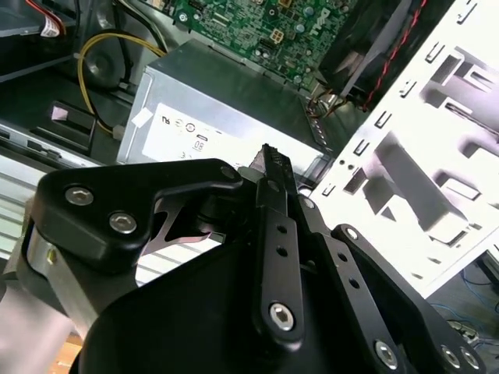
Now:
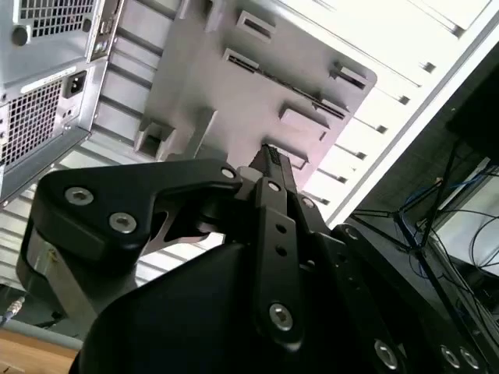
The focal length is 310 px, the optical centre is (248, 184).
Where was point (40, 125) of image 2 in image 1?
hidden
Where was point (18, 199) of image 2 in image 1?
hidden
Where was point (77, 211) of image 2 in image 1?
on the gripper
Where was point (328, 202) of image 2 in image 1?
[481, 228]
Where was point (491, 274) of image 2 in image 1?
out of view
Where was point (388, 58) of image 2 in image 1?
out of view
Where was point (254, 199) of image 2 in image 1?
on the gripper
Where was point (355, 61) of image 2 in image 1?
out of view
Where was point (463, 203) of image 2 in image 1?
out of view
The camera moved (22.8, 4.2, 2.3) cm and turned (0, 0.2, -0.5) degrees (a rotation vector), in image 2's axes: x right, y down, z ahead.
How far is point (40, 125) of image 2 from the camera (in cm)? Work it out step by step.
Same point in image 1: hidden, so can't triangulate
Estimated depth ~ 28.1 cm
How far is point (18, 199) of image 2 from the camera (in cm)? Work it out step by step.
Same point in image 1: hidden, so can't triangulate
Estimated depth ~ 44.1 cm
